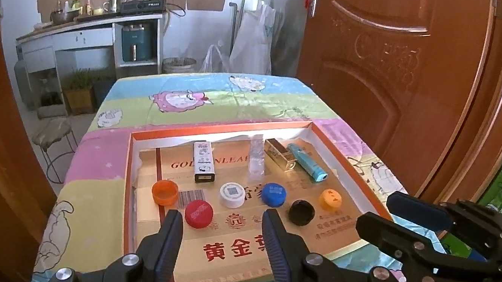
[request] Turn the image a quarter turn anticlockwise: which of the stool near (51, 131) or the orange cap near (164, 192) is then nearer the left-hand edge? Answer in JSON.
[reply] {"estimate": "the stool"}
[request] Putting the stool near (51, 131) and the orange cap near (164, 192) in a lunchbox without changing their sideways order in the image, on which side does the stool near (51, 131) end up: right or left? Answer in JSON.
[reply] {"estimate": "left"}
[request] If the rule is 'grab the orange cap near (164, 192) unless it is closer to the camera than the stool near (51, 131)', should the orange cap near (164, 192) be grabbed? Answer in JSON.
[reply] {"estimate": "no"}
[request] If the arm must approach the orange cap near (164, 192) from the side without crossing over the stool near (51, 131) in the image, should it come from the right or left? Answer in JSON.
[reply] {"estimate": "right"}
